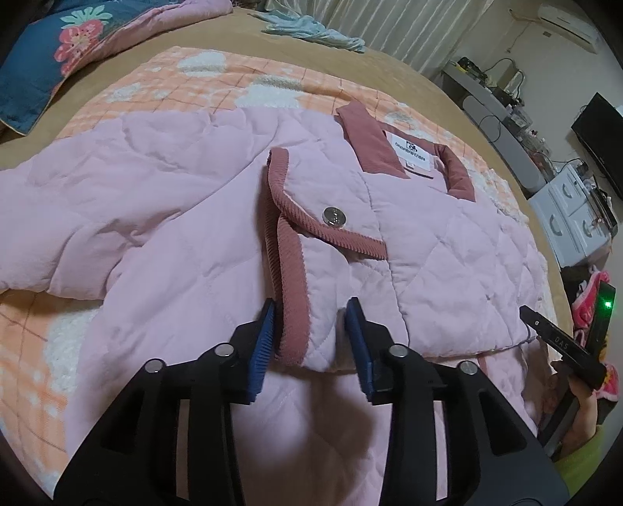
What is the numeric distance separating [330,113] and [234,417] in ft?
1.254

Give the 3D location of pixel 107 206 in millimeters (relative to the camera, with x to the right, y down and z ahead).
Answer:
(-122, -25, 103)

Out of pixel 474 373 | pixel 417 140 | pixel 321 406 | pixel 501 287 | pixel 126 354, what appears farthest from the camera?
pixel 417 140

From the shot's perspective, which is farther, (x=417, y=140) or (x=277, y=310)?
(x=417, y=140)

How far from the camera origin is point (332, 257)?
12.8 centimetres

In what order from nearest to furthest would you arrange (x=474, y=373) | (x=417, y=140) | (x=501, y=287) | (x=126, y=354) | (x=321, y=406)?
(x=474, y=373) < (x=126, y=354) < (x=321, y=406) < (x=501, y=287) < (x=417, y=140)

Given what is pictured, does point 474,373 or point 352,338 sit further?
point 352,338

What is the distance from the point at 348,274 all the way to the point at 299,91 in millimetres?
351

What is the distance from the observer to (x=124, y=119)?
5.94 inches

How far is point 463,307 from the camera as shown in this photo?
0.140 metres

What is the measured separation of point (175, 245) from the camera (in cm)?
11.9

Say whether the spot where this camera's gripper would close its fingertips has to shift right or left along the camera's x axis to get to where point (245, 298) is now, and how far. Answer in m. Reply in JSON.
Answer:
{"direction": "left", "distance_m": 0.035}

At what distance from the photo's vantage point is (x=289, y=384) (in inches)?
4.26

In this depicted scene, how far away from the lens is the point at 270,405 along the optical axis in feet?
0.323

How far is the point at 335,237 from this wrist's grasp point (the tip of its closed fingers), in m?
0.043

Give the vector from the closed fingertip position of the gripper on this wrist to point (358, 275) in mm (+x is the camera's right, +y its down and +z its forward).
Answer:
(27, -19, 3)

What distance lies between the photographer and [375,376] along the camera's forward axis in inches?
2.72

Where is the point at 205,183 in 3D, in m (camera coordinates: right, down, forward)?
(-0.072, -0.045, 0.149)

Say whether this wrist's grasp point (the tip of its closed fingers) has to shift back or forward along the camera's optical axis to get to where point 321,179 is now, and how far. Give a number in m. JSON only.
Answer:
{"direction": "forward", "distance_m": 0.025}

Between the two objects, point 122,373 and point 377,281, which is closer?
point 122,373

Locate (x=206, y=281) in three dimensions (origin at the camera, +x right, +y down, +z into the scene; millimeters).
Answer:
(-55, 18, 117)

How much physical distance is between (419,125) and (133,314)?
1.797ft

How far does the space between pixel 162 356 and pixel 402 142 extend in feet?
1.197

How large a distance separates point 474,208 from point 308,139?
0.208 m

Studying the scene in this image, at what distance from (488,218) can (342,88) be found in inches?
14.00

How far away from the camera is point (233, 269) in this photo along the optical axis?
0.419 feet

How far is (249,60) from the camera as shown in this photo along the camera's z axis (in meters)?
0.360
